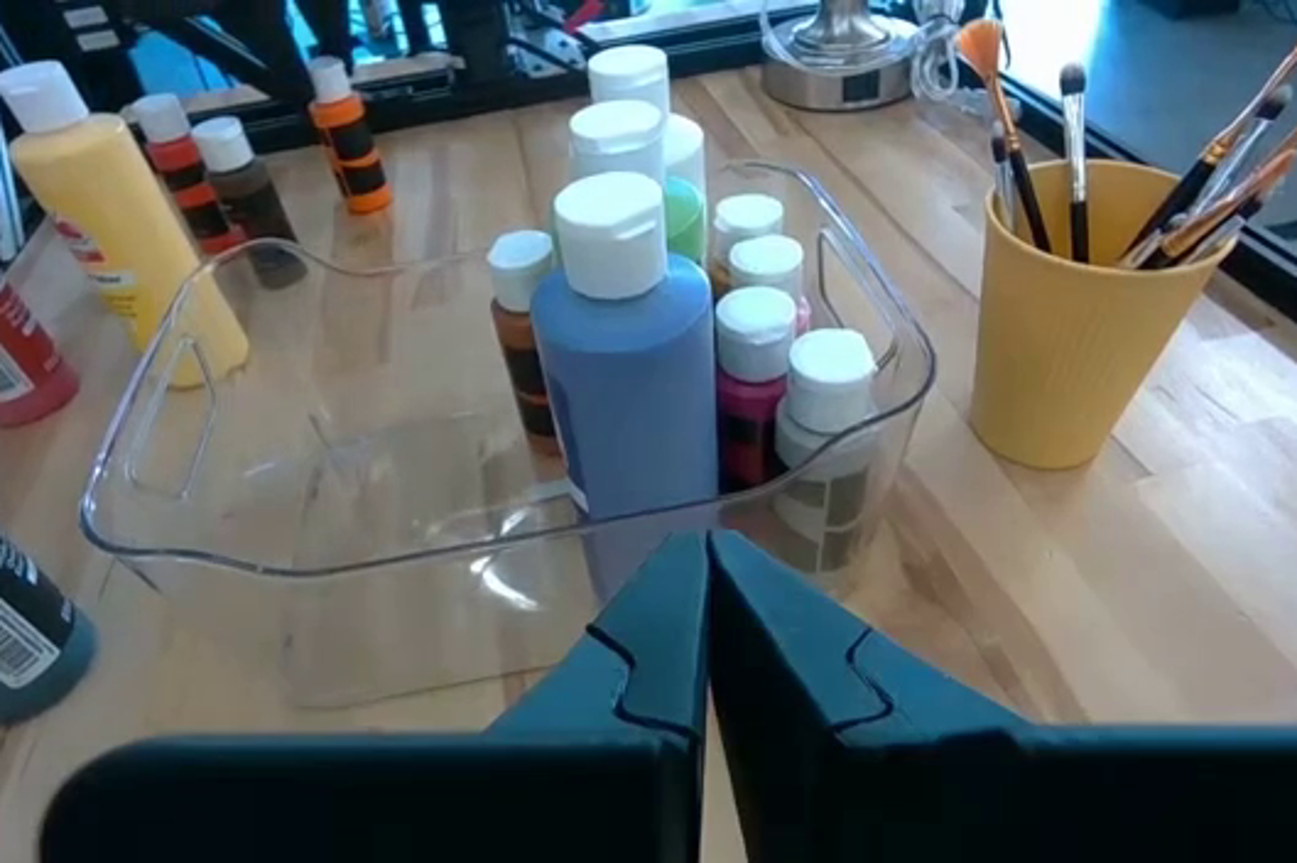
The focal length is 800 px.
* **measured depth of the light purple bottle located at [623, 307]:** 21 cm
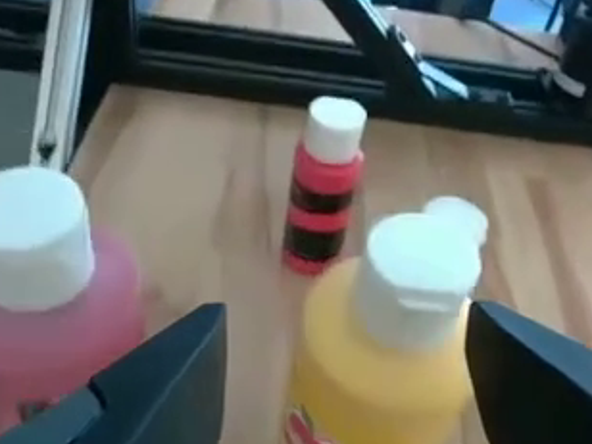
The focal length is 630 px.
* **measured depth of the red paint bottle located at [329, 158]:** 30 cm
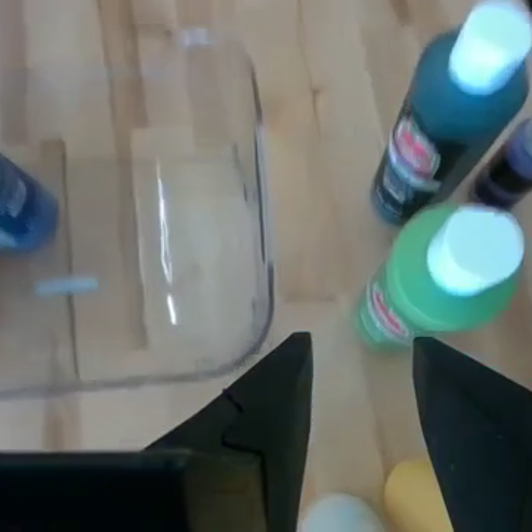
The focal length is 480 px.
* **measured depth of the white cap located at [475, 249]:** 16 cm
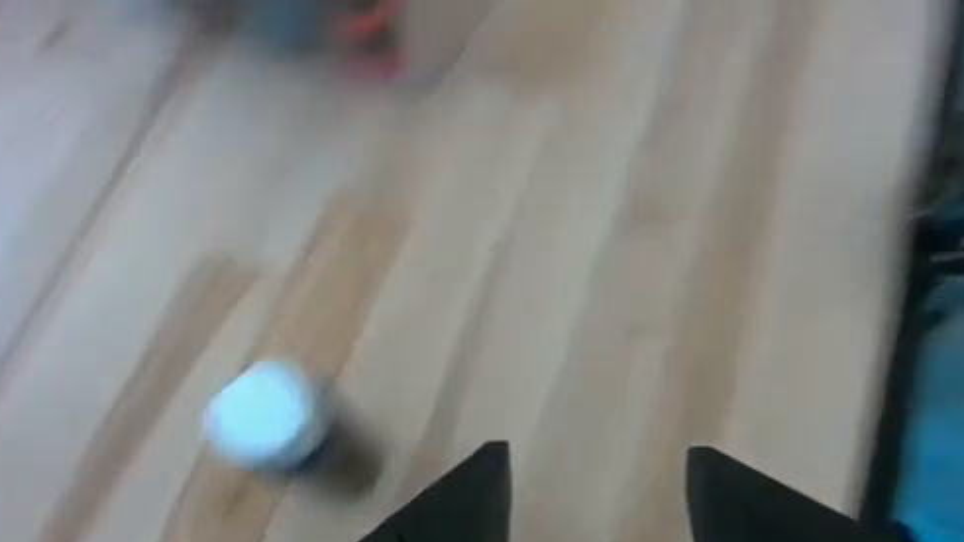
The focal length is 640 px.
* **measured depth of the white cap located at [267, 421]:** 18 cm
